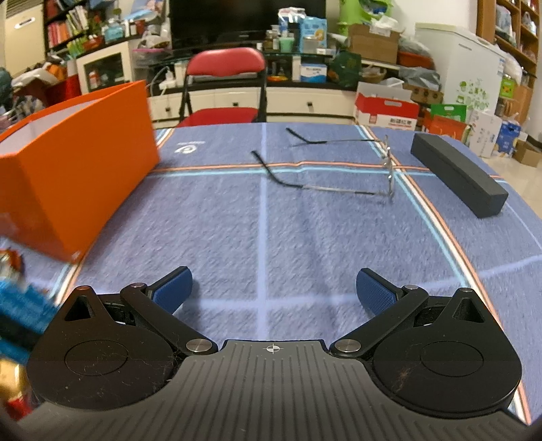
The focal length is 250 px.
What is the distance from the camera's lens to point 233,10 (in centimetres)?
116.4

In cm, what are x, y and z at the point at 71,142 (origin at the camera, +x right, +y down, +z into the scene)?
(-15.7, -5.4, 13.9)

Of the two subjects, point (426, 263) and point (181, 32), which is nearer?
point (426, 263)

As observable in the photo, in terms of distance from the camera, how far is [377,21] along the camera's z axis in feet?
3.57

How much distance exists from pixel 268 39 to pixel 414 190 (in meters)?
1.30

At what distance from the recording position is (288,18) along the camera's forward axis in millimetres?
1128

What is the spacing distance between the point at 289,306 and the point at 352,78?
4.273 ft

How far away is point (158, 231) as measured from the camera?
0.20 meters

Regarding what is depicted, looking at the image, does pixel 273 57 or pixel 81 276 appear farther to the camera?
pixel 273 57

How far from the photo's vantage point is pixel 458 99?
1167 millimetres

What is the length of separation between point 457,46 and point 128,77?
2027 mm

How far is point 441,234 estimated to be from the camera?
0.649ft

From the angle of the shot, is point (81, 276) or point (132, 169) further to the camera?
point (132, 169)

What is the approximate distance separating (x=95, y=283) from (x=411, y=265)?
24.5 centimetres

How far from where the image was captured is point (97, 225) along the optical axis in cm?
18.7

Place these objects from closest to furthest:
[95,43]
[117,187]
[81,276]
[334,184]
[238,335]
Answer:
[238,335]
[81,276]
[117,187]
[334,184]
[95,43]

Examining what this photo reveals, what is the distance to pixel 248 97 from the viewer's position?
126.1 centimetres

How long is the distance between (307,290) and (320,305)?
0.046 ft

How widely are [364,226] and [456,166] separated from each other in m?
0.16

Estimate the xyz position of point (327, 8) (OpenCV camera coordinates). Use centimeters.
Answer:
(36.2, -147.1, 133.9)

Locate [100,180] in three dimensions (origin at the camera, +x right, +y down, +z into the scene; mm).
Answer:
(-157, -29, 184)

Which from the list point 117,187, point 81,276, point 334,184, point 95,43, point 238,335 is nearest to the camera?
point 238,335

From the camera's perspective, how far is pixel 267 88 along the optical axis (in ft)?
4.03
